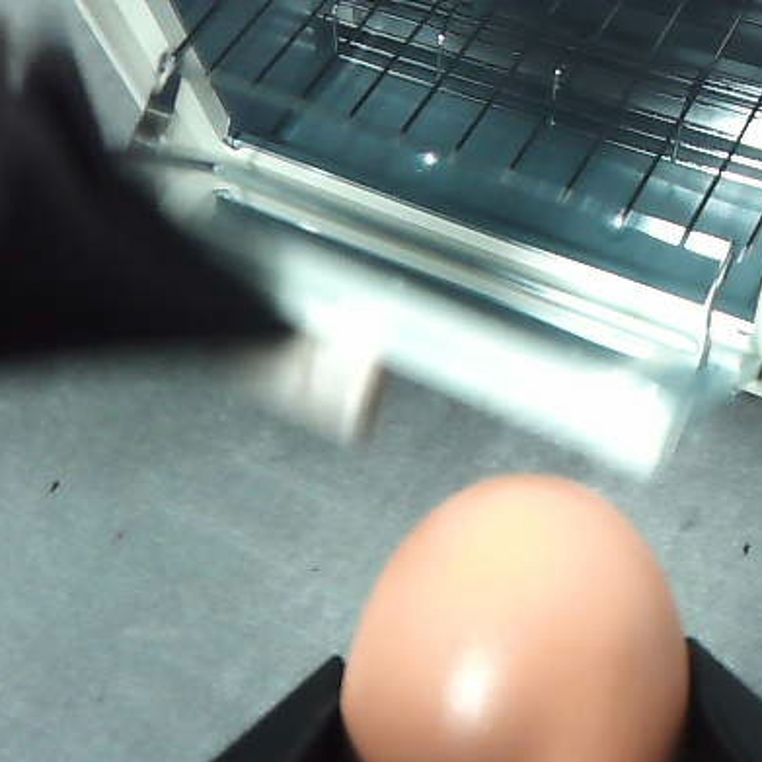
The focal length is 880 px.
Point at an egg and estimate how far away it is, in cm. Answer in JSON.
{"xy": [517, 681], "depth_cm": 8.7}
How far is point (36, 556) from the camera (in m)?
0.381
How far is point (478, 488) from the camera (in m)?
0.109
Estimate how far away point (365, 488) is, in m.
0.380
